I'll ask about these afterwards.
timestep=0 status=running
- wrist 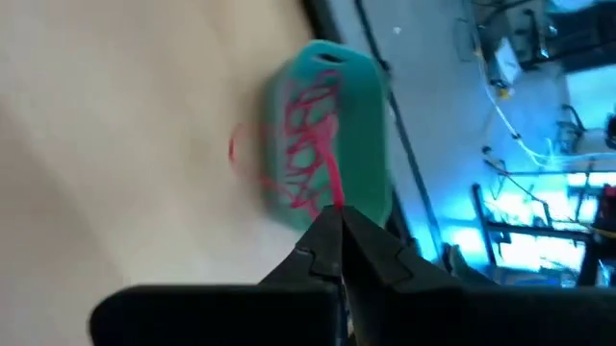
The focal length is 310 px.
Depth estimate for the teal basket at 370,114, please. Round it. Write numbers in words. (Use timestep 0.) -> Thirty-one centimetres.
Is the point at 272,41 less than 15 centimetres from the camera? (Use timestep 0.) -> Nope.
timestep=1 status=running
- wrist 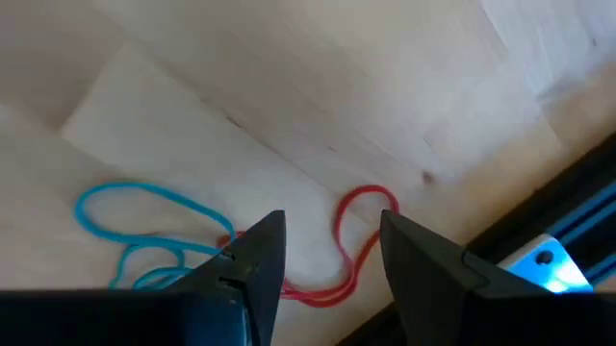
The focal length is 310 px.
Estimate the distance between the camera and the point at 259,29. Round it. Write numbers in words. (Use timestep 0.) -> Twenty-nine centimetres.
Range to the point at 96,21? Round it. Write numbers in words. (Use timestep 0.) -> Twenty-one centimetres.
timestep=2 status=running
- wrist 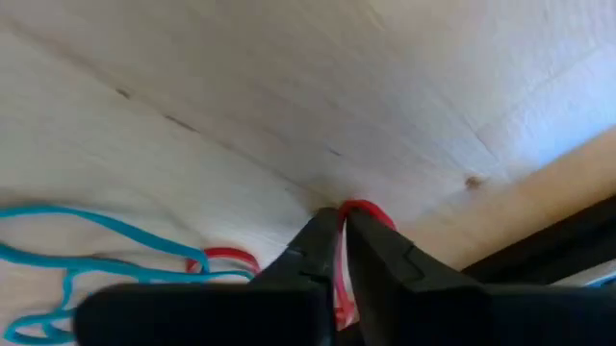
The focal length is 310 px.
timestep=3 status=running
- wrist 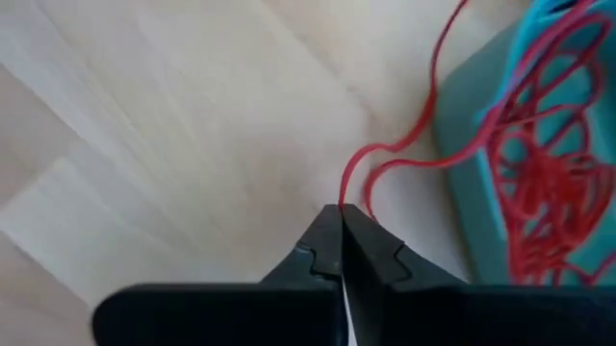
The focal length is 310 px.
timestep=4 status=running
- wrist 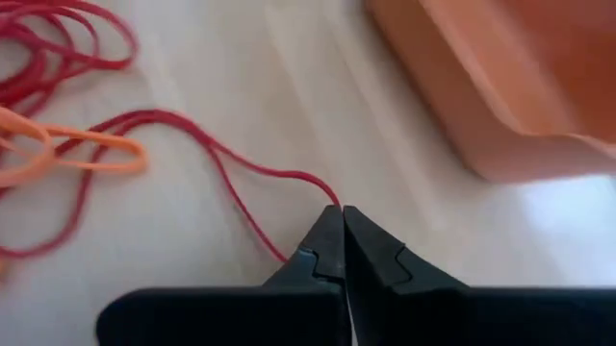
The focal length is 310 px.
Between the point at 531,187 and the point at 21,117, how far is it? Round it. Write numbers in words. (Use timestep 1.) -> Twenty-five centimetres.
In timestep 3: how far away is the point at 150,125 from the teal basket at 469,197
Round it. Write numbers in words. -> Fifteen centimetres.
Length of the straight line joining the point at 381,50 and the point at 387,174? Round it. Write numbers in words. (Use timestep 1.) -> Six centimetres.
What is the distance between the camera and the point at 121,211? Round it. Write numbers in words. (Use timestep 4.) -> Eleven centimetres.
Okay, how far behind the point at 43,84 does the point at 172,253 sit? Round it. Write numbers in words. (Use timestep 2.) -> Four centimetres.
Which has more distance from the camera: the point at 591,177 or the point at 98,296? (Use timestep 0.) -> The point at 591,177.
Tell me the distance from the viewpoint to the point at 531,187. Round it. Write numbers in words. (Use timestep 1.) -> Eighteen centimetres.
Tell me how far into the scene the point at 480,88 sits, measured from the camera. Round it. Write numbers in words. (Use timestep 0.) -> Two hundred forty-five centimetres.
